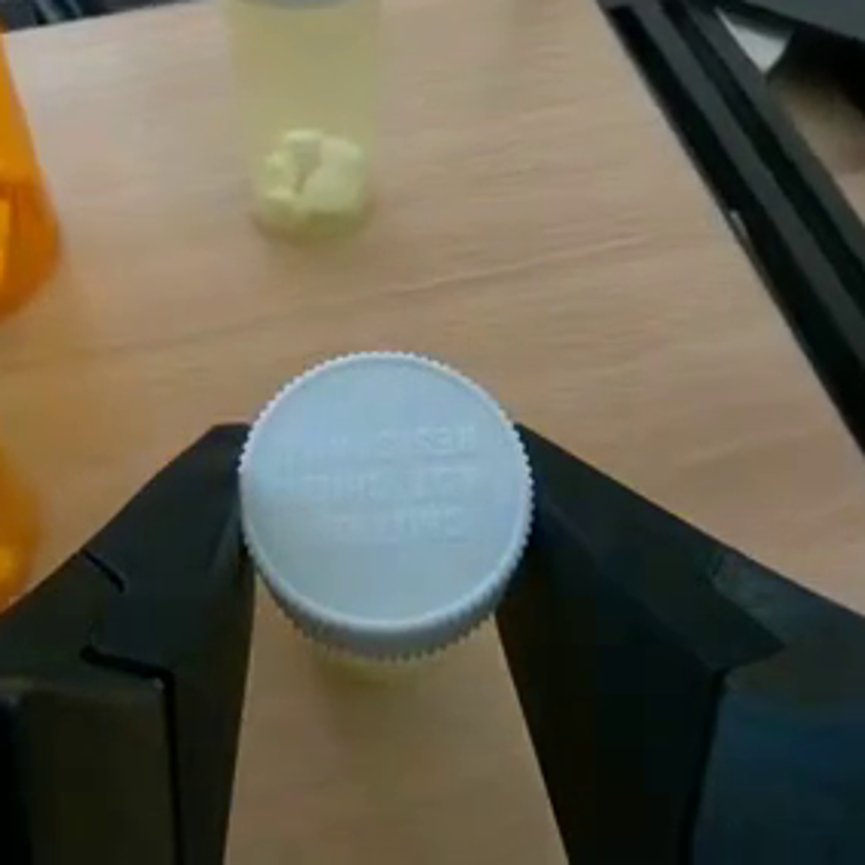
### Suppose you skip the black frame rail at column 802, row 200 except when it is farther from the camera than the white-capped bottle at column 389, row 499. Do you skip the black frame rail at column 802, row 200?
no

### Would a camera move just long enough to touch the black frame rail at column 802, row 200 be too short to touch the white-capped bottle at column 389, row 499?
no

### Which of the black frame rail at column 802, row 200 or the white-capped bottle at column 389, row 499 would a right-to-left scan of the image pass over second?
the white-capped bottle

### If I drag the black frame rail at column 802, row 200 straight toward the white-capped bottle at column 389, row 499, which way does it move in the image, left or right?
left

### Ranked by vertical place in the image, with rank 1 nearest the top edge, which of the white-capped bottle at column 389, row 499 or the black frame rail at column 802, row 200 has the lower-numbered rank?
the black frame rail

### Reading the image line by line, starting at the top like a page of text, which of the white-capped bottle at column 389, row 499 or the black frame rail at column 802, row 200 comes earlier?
the black frame rail

